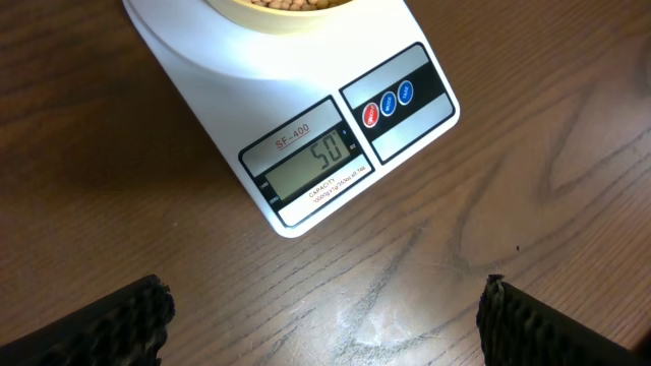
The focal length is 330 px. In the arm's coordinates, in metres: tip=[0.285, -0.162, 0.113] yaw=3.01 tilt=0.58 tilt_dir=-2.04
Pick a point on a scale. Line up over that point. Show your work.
Scale: pixel (319, 105)
Spot straight below the gripper: (286, 252)
Gap right in the picture: about 0.015 m
Gap up in the picture: about 0.089 m
Picture right, in the arm's axes = (cos(yaw), sin(yaw)) = (cos(3.01), sin(3.01)) = (-0.991, 0.131)
Picture up, in the arm's axes = (-sin(yaw), cos(yaw)) = (-0.131, -0.991)
Move = gap right * picture right + gap up * picture up = 0.015 * (-0.991, 0.131) + 0.089 * (-0.131, -0.991) = (-0.027, -0.086) m
Goal = tip + move = (0.285, -0.162) + (-0.027, -0.086) = (0.258, -0.248) m
Length of the move = sqrt((-0.027)^2 + (-0.086)^2) = 0.090 m
Already lined up (within 0.02 m)? 0.090 >= 0.02, so no
